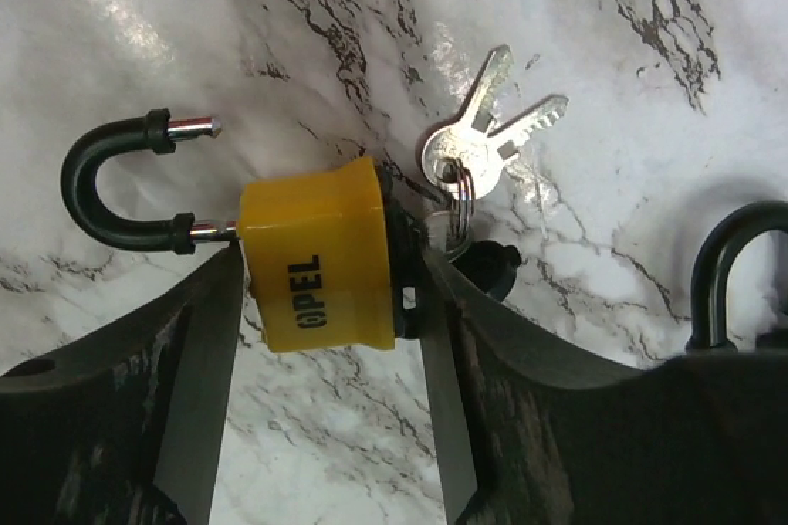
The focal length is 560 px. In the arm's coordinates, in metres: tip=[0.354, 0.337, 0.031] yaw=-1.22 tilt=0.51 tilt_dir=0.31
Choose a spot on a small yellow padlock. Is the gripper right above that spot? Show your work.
Small yellow padlock: at (325, 237)
Where the gripper would land: (327, 261)
Gap right in the picture ≈ 0.000 m
Gap up in the picture ≈ 0.014 m
Picture right, in the arm's axes = (cos(yaw), sin(yaw)) = (cos(-1.22), sin(-1.22)) = (0.344, -0.939)
Picture up, in the arm's axes = (-sin(yaw), cos(yaw)) = (0.939, 0.344)
Move = gap right × picture right + gap up × picture up = 0.000 × (0.344, -0.939) + 0.014 × (0.939, 0.344) = (0.013, 0.005) m
Goal = tip + move = (0.354, 0.337) + (0.013, 0.005) = (0.367, 0.342) m
Length of the move = √(0.013² + 0.005²) = 0.014 m
Lined up (within 0.02 m)? 0.014 < 0.02, so yes
